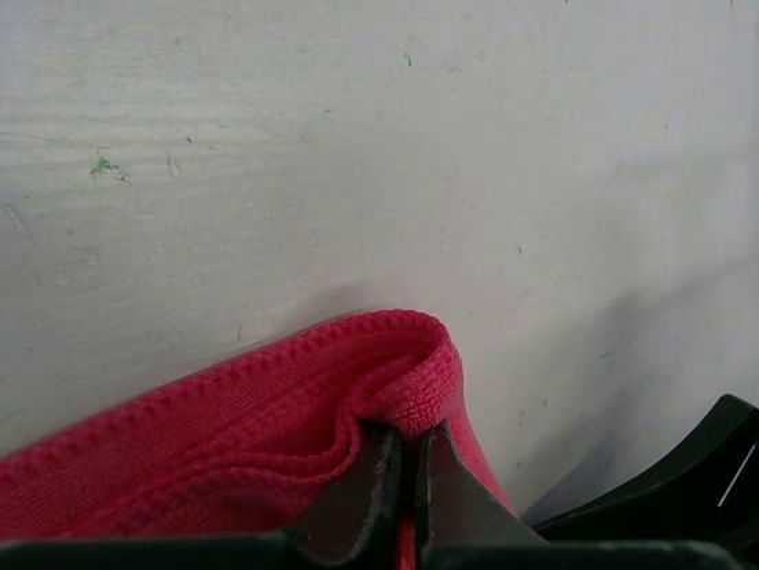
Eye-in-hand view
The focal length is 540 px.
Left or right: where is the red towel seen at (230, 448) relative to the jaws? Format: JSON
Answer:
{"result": "left"}
